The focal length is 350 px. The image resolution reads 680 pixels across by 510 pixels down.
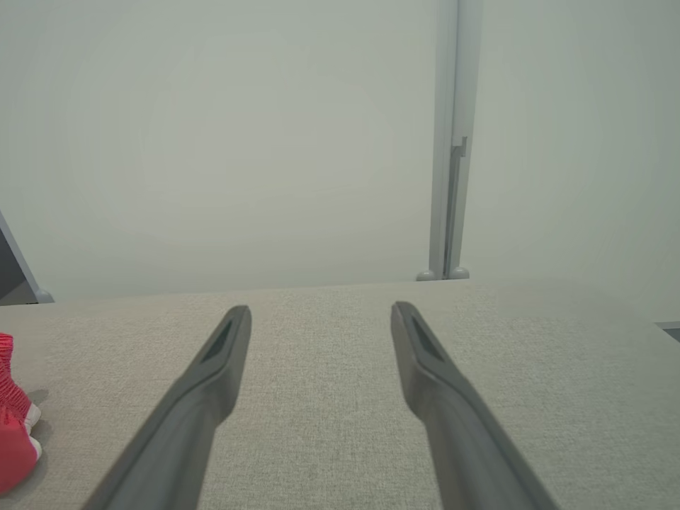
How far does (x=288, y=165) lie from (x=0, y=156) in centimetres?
62.7

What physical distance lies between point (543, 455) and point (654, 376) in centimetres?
14.7

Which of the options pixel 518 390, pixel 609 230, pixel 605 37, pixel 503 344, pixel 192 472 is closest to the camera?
pixel 192 472

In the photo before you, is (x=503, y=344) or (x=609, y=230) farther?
(x=609, y=230)

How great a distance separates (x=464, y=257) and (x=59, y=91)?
2.884 feet

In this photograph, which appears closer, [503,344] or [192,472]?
[192,472]

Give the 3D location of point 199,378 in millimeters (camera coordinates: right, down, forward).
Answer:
(-31, 27, 73)

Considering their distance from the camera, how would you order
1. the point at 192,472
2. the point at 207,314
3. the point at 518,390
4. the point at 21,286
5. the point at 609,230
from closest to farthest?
the point at 192,472 → the point at 518,390 → the point at 207,314 → the point at 609,230 → the point at 21,286

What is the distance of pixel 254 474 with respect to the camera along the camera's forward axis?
0.692 feet

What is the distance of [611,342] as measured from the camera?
13.08 inches

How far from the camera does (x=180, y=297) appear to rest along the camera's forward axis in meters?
0.46

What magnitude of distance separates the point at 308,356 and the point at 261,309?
11.8 centimetres

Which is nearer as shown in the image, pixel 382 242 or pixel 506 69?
pixel 506 69

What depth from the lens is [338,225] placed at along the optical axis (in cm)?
74.3

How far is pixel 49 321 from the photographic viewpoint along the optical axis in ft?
1.38

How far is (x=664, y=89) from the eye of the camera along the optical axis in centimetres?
63.8

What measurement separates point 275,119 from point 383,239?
0.32m

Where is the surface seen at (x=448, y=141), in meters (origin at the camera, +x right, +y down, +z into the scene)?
(0.199, -0.210, 0.681)

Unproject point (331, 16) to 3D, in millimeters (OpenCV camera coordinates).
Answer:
(-15, -394, 605)

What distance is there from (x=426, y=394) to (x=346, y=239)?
0.68 meters

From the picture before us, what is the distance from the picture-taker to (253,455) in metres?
0.22

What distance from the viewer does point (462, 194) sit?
28.34 inches

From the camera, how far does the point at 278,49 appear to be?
24.50 inches
